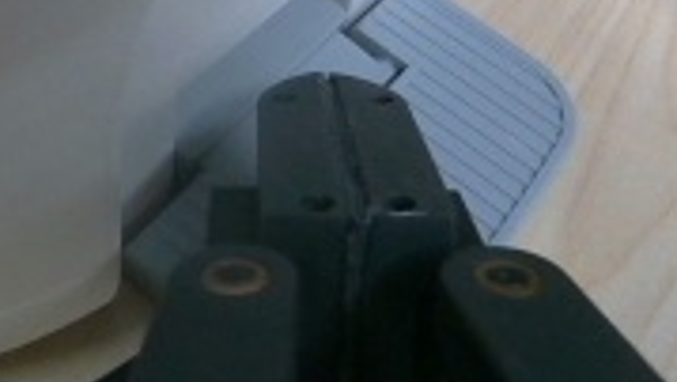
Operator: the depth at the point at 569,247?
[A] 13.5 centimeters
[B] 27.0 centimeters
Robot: A
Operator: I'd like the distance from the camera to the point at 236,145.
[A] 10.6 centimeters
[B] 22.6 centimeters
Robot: A
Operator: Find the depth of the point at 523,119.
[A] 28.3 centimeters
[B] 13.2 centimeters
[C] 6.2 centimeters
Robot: B
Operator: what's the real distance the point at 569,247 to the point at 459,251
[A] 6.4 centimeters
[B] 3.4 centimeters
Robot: A
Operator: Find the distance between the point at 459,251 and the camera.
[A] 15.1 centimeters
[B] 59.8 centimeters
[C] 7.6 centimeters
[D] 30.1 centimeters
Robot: C
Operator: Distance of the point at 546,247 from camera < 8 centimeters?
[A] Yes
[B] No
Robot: B
